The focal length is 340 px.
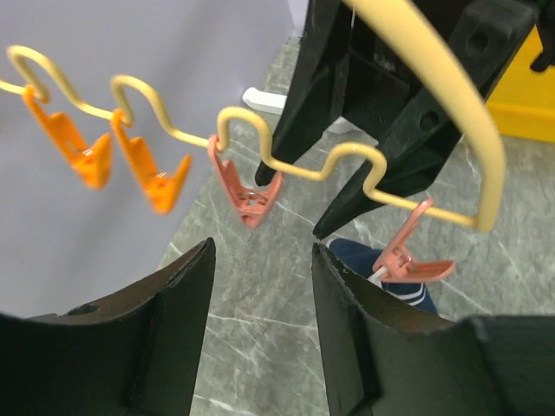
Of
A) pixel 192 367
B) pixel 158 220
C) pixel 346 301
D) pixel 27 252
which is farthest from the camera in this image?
pixel 158 220

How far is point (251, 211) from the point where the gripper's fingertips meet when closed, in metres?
0.048

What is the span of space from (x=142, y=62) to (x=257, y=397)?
433 mm

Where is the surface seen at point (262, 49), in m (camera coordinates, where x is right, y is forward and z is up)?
(-0.027, 0.654, 0.311)

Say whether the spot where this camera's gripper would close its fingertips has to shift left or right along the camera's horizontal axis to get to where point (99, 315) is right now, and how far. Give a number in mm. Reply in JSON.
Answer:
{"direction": "left", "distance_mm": 31}

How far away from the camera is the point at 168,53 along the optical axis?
0.456 meters

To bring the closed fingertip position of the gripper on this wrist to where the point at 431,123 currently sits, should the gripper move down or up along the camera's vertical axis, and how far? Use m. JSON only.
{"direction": "up", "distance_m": 0.056}

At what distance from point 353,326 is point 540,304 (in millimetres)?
415

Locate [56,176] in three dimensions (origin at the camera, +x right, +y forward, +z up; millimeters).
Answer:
(-236, 361, 36)

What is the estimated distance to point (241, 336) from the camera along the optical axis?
43.6cm

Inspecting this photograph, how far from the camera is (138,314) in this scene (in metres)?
0.072

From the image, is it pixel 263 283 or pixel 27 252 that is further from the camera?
pixel 263 283

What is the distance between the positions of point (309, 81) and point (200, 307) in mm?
123

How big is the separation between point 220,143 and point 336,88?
0.084 meters

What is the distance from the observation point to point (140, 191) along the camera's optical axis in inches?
18.38

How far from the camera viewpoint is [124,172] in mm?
436

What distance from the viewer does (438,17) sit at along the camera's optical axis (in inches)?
5.57

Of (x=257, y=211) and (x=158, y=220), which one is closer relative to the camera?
(x=257, y=211)

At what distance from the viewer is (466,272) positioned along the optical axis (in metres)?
0.407

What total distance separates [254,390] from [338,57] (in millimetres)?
375

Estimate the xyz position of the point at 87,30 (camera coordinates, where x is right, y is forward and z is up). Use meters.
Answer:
(-0.199, 0.354, 0.189)

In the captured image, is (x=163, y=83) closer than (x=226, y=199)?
Yes

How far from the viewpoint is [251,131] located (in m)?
0.610

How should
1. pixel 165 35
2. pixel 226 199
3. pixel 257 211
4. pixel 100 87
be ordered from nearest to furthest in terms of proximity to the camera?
pixel 257 211
pixel 100 87
pixel 165 35
pixel 226 199

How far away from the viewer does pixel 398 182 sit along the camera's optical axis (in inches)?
7.40

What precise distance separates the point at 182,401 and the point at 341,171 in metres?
0.452

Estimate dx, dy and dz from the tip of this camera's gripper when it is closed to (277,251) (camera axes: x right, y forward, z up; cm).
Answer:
(0.7, 33.3, -4.1)
